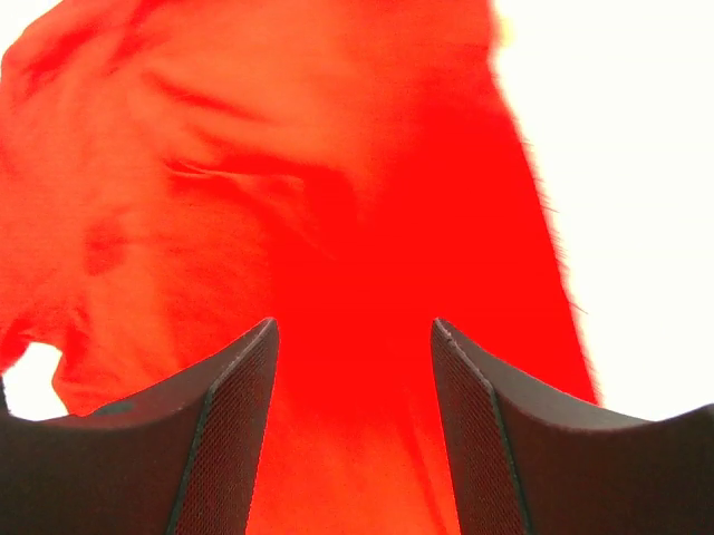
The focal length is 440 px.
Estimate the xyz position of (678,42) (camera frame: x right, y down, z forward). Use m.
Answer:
(0.166, -0.119, 0.224)

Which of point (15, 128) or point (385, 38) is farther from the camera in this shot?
point (15, 128)

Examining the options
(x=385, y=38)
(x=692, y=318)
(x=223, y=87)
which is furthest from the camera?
(x=223, y=87)

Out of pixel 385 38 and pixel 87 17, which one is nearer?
pixel 385 38

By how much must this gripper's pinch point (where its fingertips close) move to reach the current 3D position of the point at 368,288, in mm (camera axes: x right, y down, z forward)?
(8, -10, 104)

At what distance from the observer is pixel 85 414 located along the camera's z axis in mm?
295

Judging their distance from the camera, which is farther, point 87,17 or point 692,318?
point 87,17

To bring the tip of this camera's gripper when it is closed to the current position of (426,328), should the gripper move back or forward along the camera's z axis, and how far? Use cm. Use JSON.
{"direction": "forward", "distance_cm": 9.9}

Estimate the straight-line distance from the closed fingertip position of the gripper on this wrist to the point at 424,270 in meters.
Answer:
0.106

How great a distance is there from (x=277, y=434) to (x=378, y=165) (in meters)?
0.173

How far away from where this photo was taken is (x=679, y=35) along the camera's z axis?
22.4 cm

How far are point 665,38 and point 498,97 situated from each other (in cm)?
8.8

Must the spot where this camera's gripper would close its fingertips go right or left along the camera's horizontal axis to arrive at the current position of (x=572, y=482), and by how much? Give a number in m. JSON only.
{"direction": "right", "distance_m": 0.028}

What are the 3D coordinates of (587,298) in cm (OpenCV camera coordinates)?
(12.4, 1.4, 23.5)

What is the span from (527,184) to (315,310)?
138mm

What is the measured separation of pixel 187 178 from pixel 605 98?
24.7cm

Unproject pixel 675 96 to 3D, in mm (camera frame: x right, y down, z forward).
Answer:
(165, -92, 225)

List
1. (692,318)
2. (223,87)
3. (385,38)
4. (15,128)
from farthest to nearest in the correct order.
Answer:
(15,128)
(223,87)
(385,38)
(692,318)

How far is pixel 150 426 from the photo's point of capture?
0.061 meters

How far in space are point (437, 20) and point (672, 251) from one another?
0.179 meters

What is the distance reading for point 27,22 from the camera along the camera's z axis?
30.1 cm

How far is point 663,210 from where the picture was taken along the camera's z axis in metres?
0.227

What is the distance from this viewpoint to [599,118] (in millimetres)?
232

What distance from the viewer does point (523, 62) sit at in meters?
0.239

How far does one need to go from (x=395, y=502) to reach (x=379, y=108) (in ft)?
0.754

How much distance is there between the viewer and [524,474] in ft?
0.217

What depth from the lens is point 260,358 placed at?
122mm
